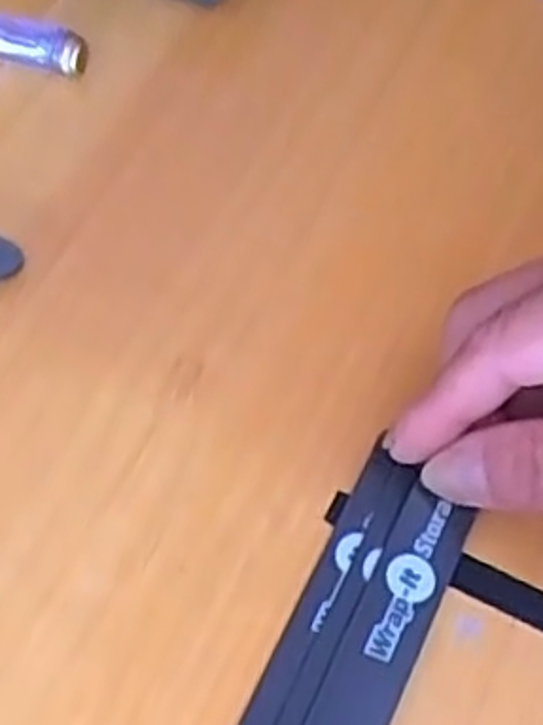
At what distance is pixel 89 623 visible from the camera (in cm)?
27.7

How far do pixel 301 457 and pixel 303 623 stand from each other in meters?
0.049

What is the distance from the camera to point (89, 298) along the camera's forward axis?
335 mm

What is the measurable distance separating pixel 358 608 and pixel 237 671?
0.117 ft

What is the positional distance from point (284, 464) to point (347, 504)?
21 mm

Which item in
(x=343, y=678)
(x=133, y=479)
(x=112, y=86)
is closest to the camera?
(x=343, y=678)

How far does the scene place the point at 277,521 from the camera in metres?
0.297

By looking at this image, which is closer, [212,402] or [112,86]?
[212,402]

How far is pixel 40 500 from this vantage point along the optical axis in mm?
294

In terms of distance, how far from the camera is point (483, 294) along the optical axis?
29.7 cm

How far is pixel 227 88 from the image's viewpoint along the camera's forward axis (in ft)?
1.261

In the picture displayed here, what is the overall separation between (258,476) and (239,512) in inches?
0.48

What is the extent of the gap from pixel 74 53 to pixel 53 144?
0.104 feet

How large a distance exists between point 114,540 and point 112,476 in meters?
0.020

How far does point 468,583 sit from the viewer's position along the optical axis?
29.1 cm

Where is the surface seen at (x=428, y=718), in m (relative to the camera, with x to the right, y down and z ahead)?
(0.040, 0.091, 0.272)

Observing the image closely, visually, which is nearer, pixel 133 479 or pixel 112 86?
pixel 133 479

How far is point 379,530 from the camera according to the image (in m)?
0.292

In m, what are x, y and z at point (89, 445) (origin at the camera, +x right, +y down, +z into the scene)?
(-0.052, 0.024, 0.306)

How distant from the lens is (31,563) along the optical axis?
0.932 feet

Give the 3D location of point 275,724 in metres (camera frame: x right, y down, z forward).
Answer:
(0.001, 0.091, 0.266)

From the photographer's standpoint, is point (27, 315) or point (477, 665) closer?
point (477, 665)

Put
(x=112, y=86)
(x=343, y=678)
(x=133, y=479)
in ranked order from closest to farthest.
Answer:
1. (x=343, y=678)
2. (x=133, y=479)
3. (x=112, y=86)
